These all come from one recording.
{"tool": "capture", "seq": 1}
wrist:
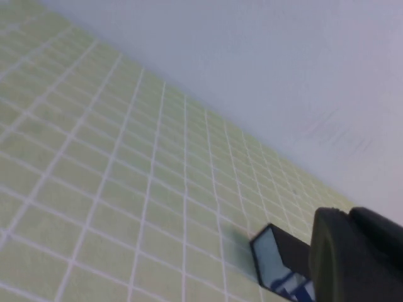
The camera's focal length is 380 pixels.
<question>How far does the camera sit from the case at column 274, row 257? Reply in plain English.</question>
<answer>16.4 inches.</answer>
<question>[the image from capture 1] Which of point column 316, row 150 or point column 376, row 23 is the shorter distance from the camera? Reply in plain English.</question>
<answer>Point column 376, row 23 is closest.</answer>
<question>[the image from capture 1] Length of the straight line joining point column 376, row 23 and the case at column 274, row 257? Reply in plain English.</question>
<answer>Around 20.6 inches.</answer>
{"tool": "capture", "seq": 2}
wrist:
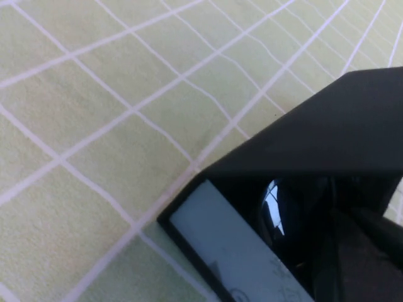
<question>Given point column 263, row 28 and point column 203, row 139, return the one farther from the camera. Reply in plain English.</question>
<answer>Point column 263, row 28 is the more distant one.</answer>
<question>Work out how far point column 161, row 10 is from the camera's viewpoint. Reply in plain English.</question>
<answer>Its depth is about 9.6 inches.</answer>
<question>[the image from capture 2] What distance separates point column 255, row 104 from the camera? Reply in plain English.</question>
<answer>9.3 inches from the camera.</answer>
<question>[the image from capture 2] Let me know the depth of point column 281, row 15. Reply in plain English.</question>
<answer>13.2 inches.</answer>
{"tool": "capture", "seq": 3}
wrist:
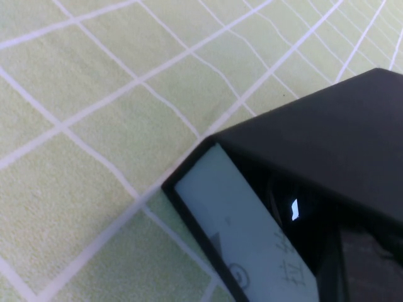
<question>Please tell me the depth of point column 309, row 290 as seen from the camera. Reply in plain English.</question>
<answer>Depth: 4.3 inches.</answer>
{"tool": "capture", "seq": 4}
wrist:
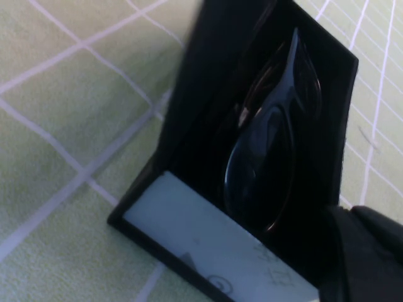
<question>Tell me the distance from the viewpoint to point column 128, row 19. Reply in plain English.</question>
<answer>It's about 7.2 inches away.</answer>
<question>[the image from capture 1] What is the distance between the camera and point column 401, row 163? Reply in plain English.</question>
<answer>It's 33.8 inches away.</answer>
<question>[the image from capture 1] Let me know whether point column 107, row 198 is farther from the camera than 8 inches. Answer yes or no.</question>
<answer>yes</answer>
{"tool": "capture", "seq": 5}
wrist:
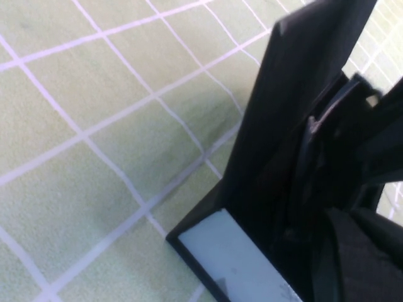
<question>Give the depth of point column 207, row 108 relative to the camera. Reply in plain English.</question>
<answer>Its depth is about 8.1 inches.</answer>
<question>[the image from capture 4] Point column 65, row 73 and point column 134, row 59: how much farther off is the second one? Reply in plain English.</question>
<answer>It's 1.0 inches deeper.</answer>
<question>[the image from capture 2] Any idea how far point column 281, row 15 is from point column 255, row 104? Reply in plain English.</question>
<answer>They're about 5.4 inches apart.</answer>
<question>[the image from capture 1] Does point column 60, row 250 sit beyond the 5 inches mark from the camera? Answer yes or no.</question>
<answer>yes</answer>
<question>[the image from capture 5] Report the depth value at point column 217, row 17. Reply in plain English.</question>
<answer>Depth: 10.2 inches.</answer>
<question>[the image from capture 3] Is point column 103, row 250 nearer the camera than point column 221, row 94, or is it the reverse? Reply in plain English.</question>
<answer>Point column 103, row 250 sits closer.</answer>
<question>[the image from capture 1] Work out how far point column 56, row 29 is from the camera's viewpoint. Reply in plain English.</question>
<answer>Approximately 26.1 inches.</answer>
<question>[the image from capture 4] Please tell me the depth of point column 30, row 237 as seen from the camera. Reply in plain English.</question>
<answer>Close to 4.3 inches.</answer>
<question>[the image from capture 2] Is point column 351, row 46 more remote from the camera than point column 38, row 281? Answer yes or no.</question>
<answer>yes</answer>
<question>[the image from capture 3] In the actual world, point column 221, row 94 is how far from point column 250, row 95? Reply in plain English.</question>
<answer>Just about 0.9 inches.</answer>
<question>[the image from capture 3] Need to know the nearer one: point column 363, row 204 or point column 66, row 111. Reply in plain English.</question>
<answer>Point column 363, row 204 is the nearer one.</answer>
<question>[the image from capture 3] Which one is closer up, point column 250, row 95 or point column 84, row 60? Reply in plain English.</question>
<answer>Point column 84, row 60, I think.</answer>
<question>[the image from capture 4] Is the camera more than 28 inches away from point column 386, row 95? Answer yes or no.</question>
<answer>no</answer>
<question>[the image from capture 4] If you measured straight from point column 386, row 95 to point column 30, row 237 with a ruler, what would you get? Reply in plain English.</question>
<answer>Looks like 12.5 inches.</answer>
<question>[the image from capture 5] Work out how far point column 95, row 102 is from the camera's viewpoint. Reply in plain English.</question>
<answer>The camera is 6.6 inches from point column 95, row 102.</answer>
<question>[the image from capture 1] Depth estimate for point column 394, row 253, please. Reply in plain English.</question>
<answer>It's 2.5 inches away.</answer>
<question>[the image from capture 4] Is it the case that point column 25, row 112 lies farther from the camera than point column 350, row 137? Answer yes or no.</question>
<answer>no</answer>
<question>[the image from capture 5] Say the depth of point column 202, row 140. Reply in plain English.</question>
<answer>Its depth is about 7.6 inches.</answer>
